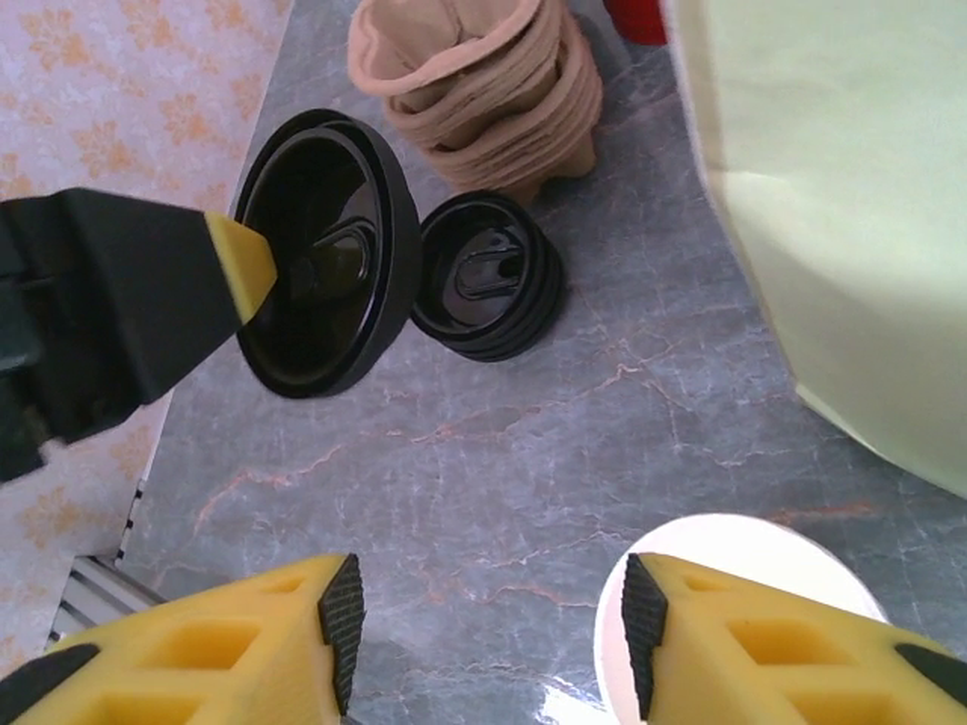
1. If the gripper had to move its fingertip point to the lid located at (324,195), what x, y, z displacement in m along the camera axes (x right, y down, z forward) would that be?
-0.058, -0.092, 0.112
